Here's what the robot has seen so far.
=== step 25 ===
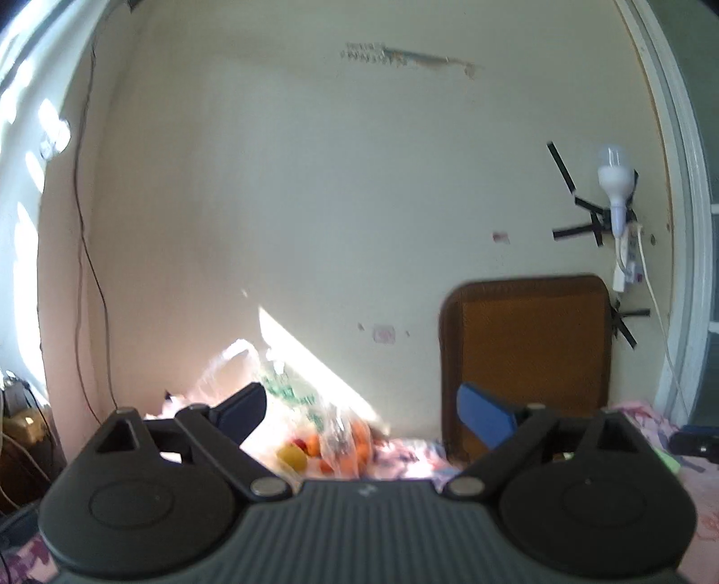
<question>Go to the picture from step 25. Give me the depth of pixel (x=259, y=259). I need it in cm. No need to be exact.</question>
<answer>That's 51 centimeters.</answer>
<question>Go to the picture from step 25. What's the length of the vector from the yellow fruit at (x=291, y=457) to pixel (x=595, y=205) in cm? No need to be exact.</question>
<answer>About 73 centimeters, straight-line.</answer>
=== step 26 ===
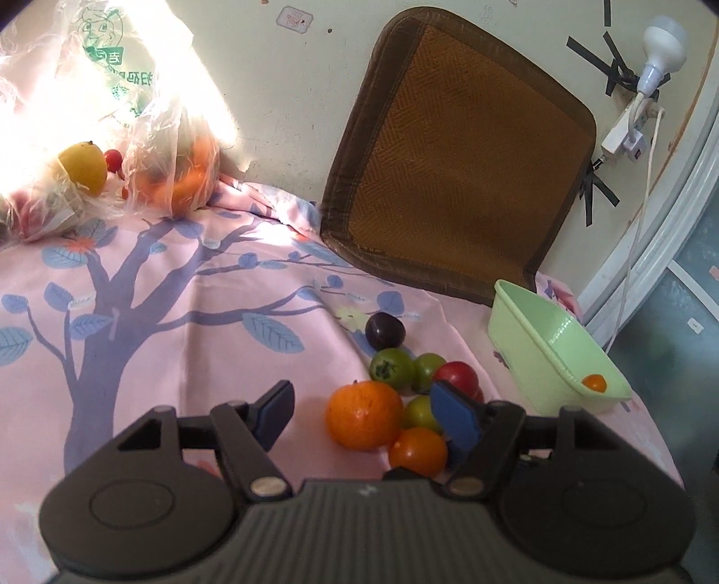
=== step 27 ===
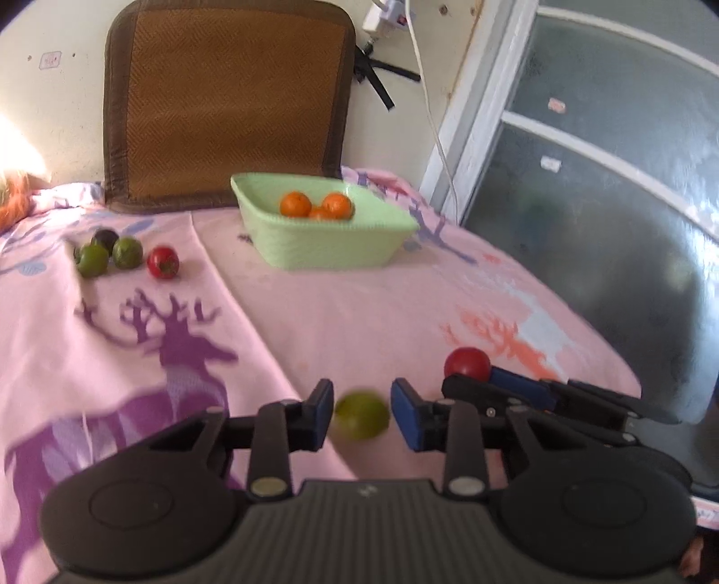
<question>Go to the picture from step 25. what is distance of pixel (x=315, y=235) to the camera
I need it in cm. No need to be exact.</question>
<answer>It's 51 centimeters away.</answer>
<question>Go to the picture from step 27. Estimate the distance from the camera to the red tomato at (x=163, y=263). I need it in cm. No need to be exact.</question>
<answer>Estimated at 22 centimeters.</answer>
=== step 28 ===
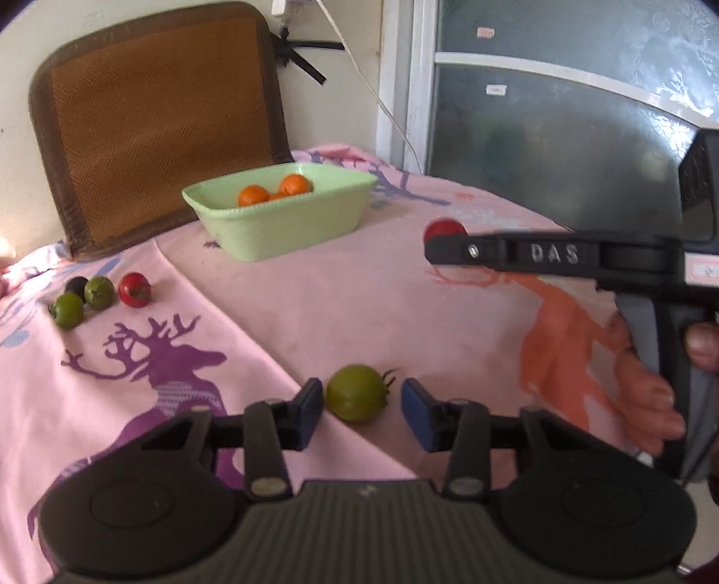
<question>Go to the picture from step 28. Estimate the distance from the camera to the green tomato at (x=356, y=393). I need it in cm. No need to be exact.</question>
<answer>It's about 14 centimeters away.</answer>
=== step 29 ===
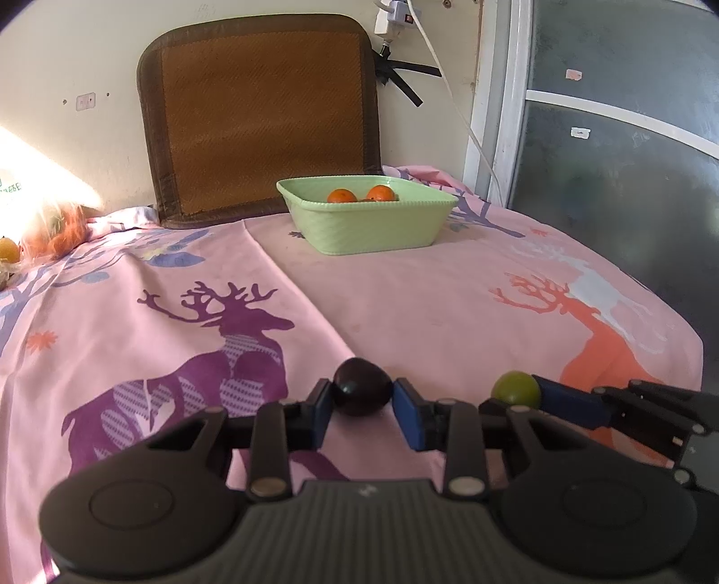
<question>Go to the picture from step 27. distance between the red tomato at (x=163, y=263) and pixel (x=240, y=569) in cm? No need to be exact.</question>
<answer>24 centimeters or so.</answer>
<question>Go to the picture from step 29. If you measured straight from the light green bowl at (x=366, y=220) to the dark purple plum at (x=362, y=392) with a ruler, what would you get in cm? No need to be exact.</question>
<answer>They're about 19 centimeters apart.</answer>
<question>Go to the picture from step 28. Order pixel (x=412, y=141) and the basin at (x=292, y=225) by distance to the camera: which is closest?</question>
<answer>The basin at (x=292, y=225), I think.</answer>
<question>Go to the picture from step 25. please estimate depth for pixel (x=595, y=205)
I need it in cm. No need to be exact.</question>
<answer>The depth is 55 centimeters.</answer>
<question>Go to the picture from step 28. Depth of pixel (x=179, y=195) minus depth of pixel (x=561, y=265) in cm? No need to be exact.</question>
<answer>Approximately 28 centimeters.</answer>
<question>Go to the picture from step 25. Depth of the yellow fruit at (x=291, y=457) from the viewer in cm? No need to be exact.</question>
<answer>Close to 44 centimeters.</answer>
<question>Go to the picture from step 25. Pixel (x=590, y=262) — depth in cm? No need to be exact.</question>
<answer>About 56 centimeters from the camera.</answer>
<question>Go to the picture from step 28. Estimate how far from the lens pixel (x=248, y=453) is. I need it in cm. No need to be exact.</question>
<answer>7 centimeters or so.</answer>
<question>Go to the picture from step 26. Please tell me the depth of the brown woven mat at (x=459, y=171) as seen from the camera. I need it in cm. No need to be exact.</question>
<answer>It's roughly 39 centimeters from the lens.</answer>
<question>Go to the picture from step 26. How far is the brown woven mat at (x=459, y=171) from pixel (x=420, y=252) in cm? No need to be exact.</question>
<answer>I get 12 centimeters.</answer>
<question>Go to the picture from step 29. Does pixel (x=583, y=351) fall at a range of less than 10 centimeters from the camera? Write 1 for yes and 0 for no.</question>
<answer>0</answer>
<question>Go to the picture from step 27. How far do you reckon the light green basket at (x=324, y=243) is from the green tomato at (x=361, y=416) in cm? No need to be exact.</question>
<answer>I'd say 18 centimeters.</answer>
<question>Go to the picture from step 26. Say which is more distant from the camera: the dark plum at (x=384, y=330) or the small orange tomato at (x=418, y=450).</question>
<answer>The more distant is the dark plum.</answer>
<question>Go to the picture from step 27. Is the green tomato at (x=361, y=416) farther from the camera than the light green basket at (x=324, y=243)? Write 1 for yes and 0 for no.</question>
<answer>0</answer>
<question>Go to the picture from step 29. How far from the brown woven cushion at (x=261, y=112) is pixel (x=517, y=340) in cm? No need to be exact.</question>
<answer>Estimated: 47 centimeters.</answer>
